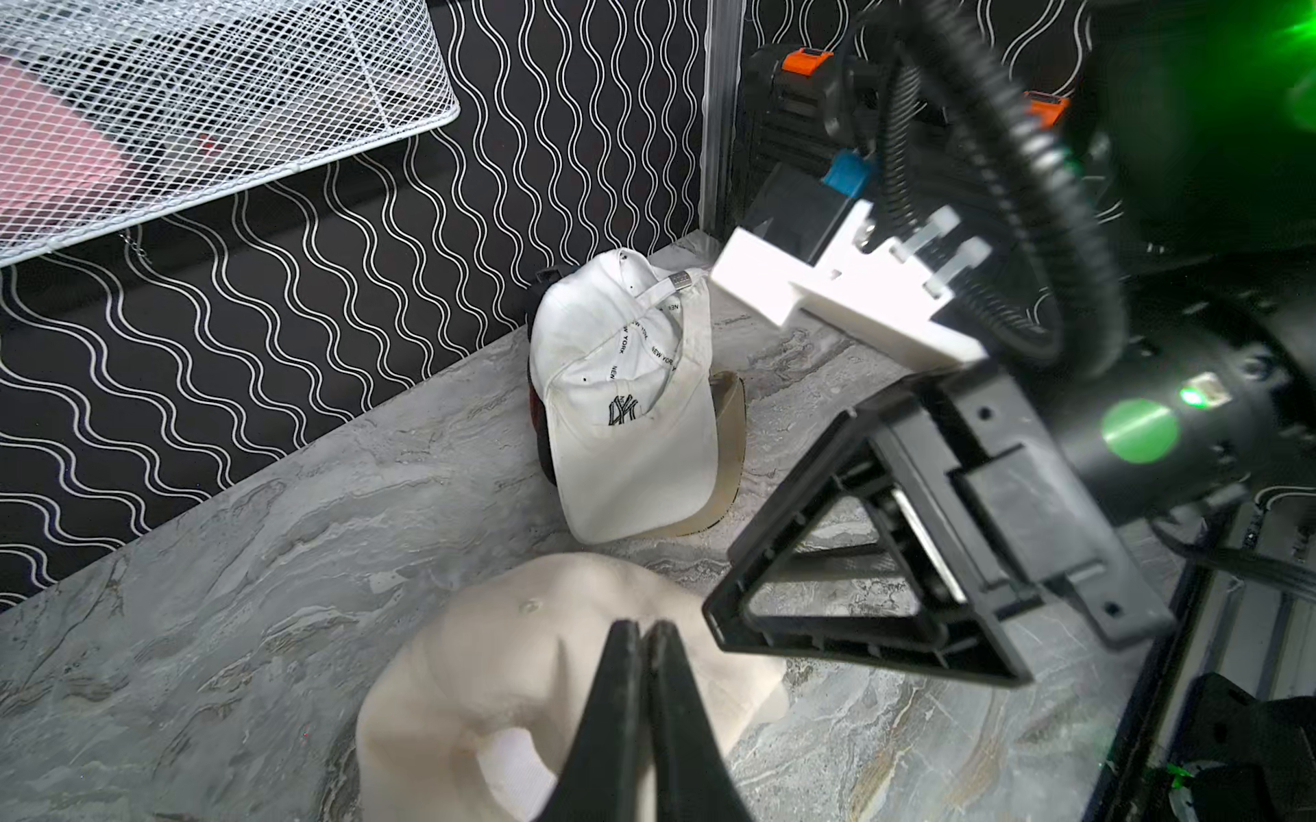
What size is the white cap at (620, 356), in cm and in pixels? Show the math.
Actual span ≈ 25.8 cm
Endpoints: (613, 251), (634, 533)
Span in pixels = √((634 − 613)² + (533 − 251)²) = 283 px
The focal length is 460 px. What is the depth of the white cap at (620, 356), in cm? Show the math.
Distance = focal length × actual span / span in pixels = 460 × 25.8 / 283 = 41.9 cm
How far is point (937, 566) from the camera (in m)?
0.12
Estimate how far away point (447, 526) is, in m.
0.47
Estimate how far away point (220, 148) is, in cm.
29.5
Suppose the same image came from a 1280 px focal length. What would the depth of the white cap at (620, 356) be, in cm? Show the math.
Distance = focal length × actual span / span in pixels = 1280 × 25.8 / 283 = 116.7 cm
